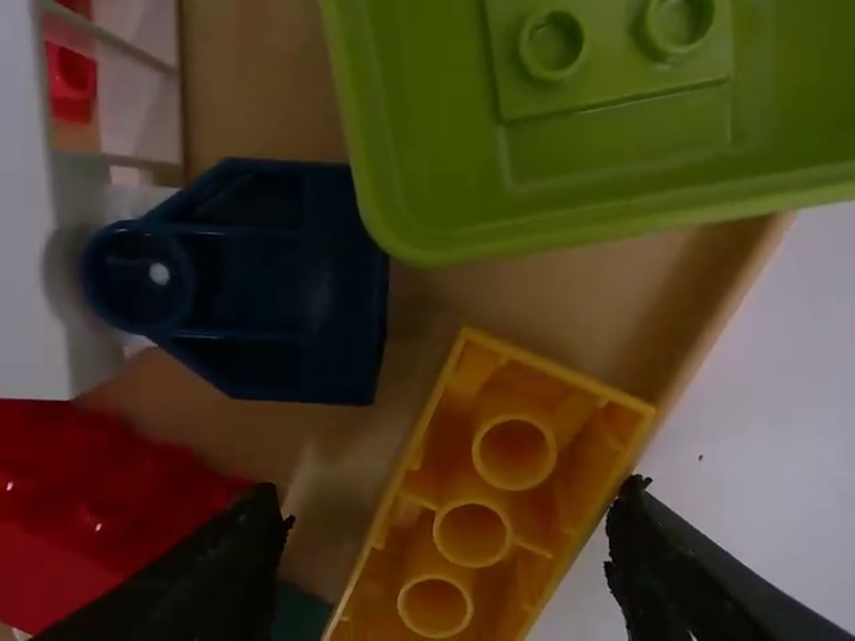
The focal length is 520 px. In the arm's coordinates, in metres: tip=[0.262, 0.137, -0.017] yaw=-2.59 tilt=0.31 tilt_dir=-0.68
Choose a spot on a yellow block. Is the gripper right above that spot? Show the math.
Yellow block: pixel (474, 528)
Going straight down, the gripper lands at: (441, 514)
Gap right in the image ≈ 0.007 m
Gap up in the image ≈ 0.002 m
Image right, in the arm's axes = (cos(yaw), sin(yaw)) = (cos(-2.59), sin(-2.59)) = (-0.852, -0.524)
Image up, in the arm's axes = (-sin(yaw), cos(yaw)) = (0.524, -0.852)
Move = gap right × image right + gap up × image up = 0.007 × (-0.852, -0.524) + 0.002 × (0.524, -0.852) = (-0.005, -0.005) m
New position = tip + move = (0.262, 0.137) + (-0.005, -0.005) = (0.257, 0.132) m
Length of the move = √((-0.005)² + (-0.005)²) = 0.007 m
Lined up (within 0.02 m)? 0.007 < 0.02, so yes
